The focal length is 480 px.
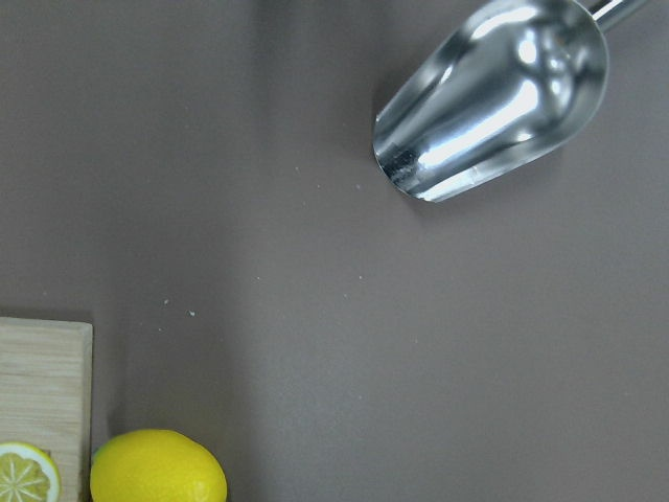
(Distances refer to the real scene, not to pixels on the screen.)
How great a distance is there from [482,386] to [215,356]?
0.19 meters

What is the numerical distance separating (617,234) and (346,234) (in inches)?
7.72

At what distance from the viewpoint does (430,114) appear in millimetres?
312

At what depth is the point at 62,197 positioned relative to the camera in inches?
12.78

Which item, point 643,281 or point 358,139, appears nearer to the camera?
point 358,139

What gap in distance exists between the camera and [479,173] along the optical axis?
1.042ft

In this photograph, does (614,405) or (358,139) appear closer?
(358,139)

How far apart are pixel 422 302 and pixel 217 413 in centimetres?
16.6

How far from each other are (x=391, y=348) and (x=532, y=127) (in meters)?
0.18

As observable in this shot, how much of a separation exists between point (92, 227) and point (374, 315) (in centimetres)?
20.3

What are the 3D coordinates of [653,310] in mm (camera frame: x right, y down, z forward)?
(235, 45, 356)

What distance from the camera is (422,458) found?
0.36 metres

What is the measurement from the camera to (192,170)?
32.8 centimetres

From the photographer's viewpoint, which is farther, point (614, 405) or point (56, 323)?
point (614, 405)

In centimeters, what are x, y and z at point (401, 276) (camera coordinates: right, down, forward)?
(4.7, 1.9, 34.3)

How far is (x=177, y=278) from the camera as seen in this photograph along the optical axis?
1.097 ft

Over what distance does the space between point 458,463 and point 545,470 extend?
6.7 centimetres

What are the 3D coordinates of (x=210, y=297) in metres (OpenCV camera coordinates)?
(-0.087, 0.033, 0.337)

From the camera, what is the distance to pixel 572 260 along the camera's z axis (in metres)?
0.35

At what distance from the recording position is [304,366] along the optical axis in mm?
345

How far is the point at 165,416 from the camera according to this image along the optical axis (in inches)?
13.50
